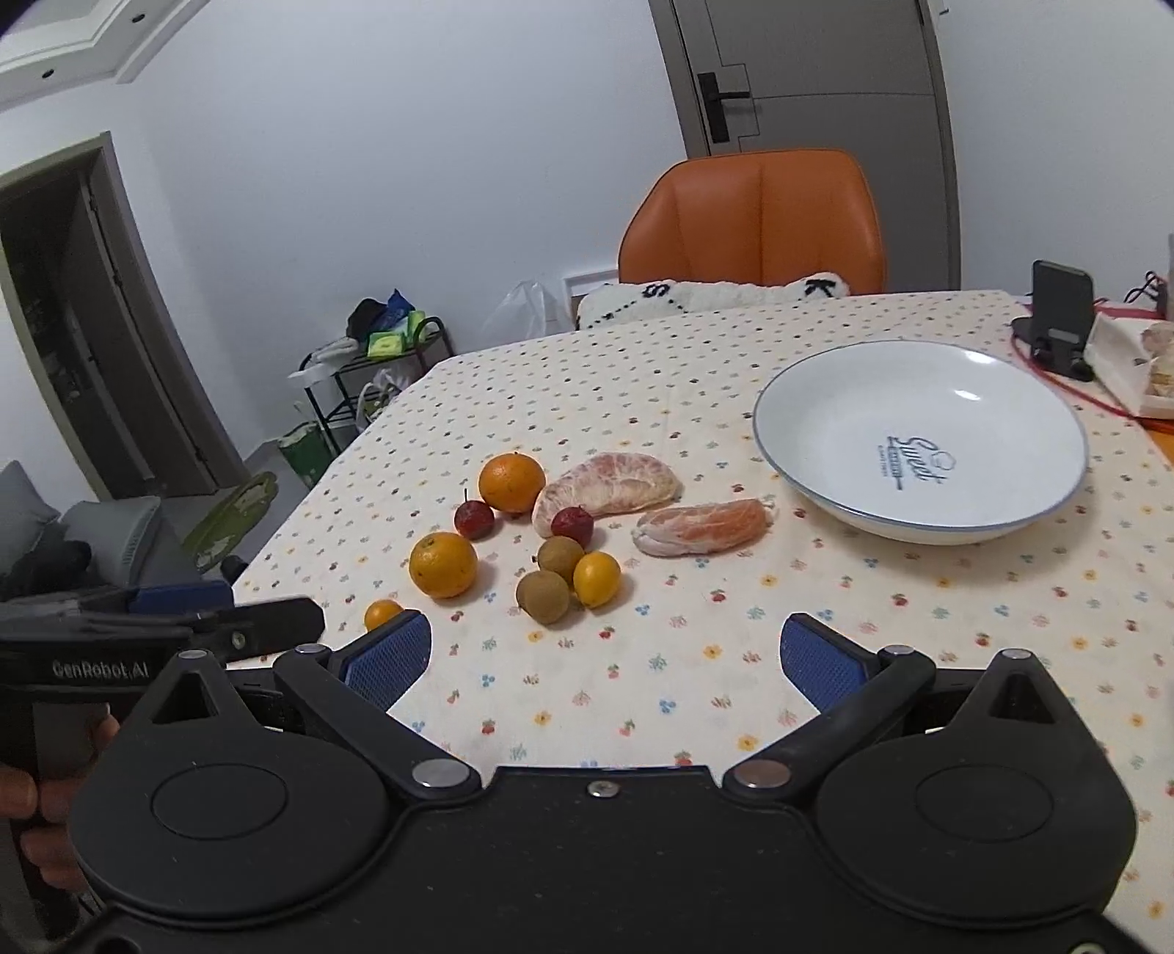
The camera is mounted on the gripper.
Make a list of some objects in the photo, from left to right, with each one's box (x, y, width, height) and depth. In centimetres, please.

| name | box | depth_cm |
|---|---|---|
| green rug | [182, 471, 96, 103] | 205.6 |
| black metal cart | [299, 317, 156, 139] | 191.4 |
| white plastic bag | [354, 368, 58, 64] | 188.5 |
| orange fruit | [364, 599, 39, 33] | 27.4 |
| orange fruit | [409, 532, 69, 67] | 28.8 |
| red cherry | [453, 499, 43, 41] | 33.7 |
| orange fruit | [478, 453, 68, 61] | 33.6 |
| white plastic bag | [481, 281, 93, 68] | 164.8 |
| brown kiwi fruit | [516, 569, 54, 56] | 26.3 |
| brown kiwi fruit | [536, 536, 49, 50] | 28.0 |
| red cherry | [551, 506, 43, 44] | 30.4 |
| orange fruit | [573, 552, 48, 56] | 26.7 |
| orange leather chair | [619, 149, 267, 145] | 81.0 |
| white bowl | [754, 341, 333, 204] | 30.4 |

